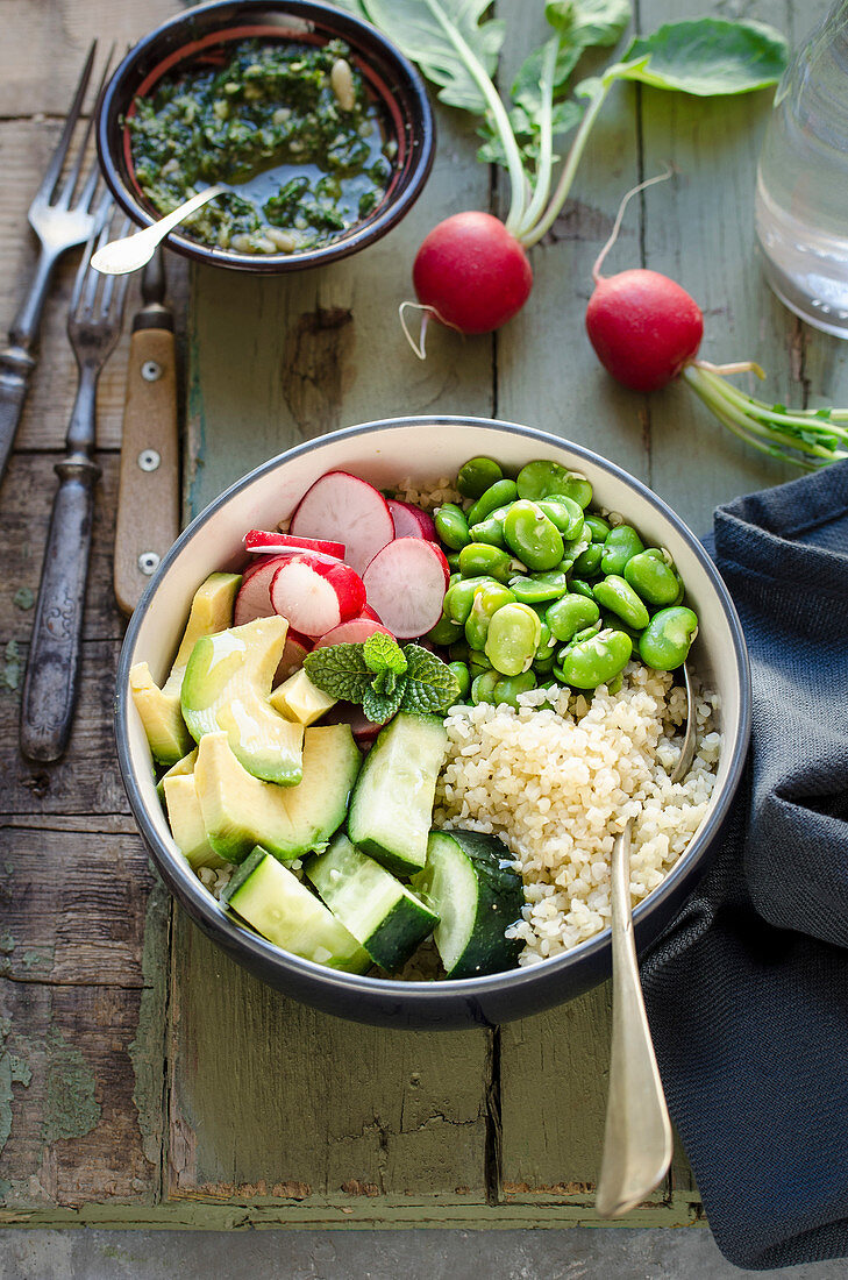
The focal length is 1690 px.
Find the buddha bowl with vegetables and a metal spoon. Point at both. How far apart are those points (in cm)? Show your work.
Buddha bowl with vegetables: pixel (429, 719), depth ≈ 45.3 cm
Metal spoon: pixel (633, 1044), depth ≈ 38.1 cm
Difference in the image plane ≈ 8.3 cm
Depth difference = 45.3 - 38.1 = 7.2 cm
Total distance = √(difference in the image plane² + depth difference²) = √(8.3² + 7.2²) = 11.0 cm
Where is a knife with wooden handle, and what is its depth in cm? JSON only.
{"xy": [147, 446], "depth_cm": 53.6}
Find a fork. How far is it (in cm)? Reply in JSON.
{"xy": [71, 512], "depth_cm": 53.3}
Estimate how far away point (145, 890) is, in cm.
50.3
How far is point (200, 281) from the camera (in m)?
0.56
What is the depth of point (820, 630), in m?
0.49
